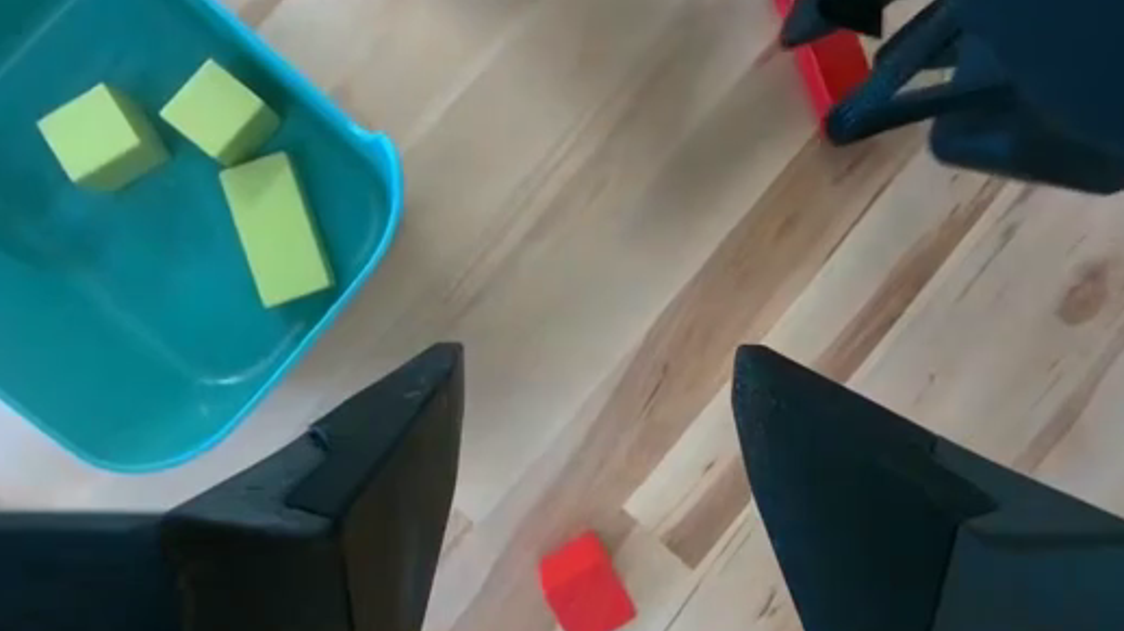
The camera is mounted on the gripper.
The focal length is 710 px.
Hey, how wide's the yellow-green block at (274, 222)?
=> roughly 3.0 centimetres
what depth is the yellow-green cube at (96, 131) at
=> Roughly 27.3 centimetres from the viewpoint.
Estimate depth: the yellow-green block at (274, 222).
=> The yellow-green block at (274, 222) sits about 29.1 centimetres away.
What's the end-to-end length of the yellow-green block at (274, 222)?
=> Roughly 6.0 centimetres at its longest.
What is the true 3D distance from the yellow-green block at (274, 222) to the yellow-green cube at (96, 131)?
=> Roughly 7.5 centimetres in a straight line.
